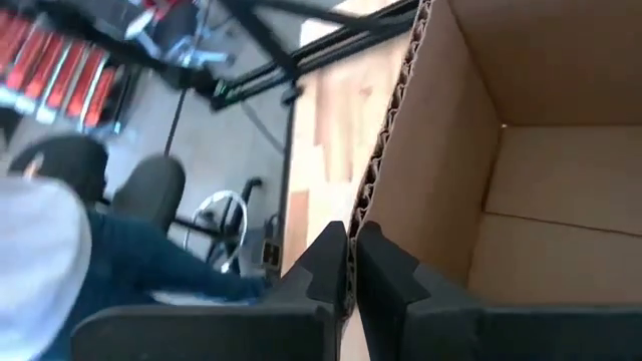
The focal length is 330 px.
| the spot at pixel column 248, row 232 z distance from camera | 1.7m. |
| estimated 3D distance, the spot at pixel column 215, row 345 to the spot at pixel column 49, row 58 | 3.8m. |
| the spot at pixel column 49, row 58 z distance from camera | 2.8m. |
